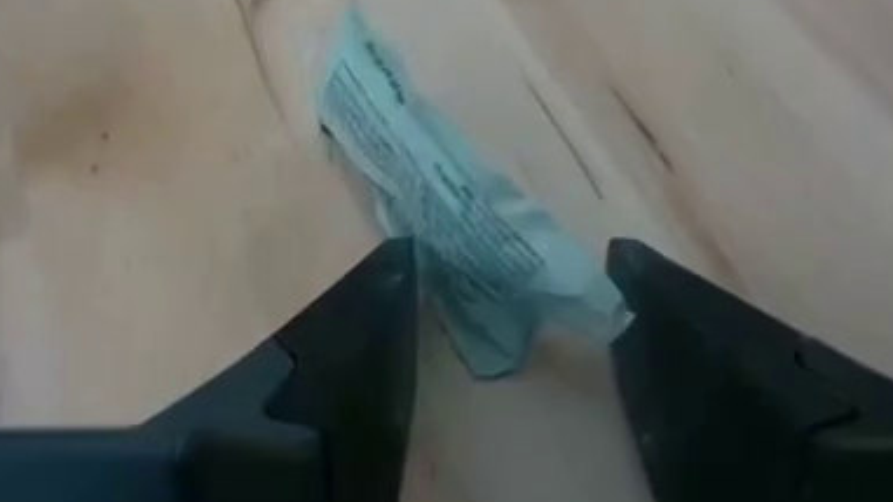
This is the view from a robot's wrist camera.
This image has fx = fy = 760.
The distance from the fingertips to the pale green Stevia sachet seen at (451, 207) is 1.6 cm.
